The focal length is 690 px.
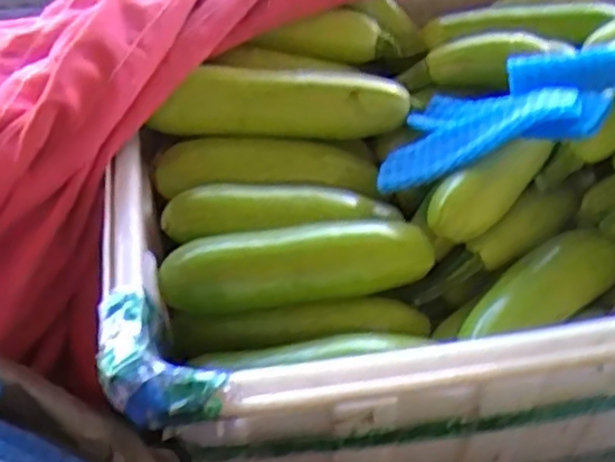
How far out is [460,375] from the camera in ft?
1.49

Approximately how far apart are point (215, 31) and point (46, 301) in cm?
28.6

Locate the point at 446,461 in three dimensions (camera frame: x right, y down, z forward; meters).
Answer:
(0.120, 0.199, 0.594)

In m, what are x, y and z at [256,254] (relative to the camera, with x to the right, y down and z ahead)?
(-0.040, 0.019, 0.552)

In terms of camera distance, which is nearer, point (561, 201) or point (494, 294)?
point (494, 294)

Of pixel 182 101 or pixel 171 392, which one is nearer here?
pixel 171 392

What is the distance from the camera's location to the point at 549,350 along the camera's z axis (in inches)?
18.08

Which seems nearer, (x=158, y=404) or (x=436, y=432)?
(x=158, y=404)

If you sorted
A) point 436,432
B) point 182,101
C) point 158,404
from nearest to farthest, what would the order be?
point 158,404 < point 436,432 < point 182,101

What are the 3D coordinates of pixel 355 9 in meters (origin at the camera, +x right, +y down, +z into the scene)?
(0.049, -0.230, 0.725)

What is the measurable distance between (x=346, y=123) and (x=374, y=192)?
0.232 ft

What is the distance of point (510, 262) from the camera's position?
601 millimetres

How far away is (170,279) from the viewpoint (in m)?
0.55

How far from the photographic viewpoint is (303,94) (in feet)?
2.09

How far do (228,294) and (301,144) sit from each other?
17.1 cm

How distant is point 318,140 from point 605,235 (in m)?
0.27

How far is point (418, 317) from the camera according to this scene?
0.60 meters

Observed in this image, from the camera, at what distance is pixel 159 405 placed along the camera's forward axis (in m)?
0.43

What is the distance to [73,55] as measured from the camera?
1.824 ft

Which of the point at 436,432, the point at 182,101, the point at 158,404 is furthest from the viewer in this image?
the point at 182,101

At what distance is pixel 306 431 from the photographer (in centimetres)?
52.8

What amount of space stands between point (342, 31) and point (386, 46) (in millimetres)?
49

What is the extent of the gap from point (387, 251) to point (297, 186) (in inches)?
4.38
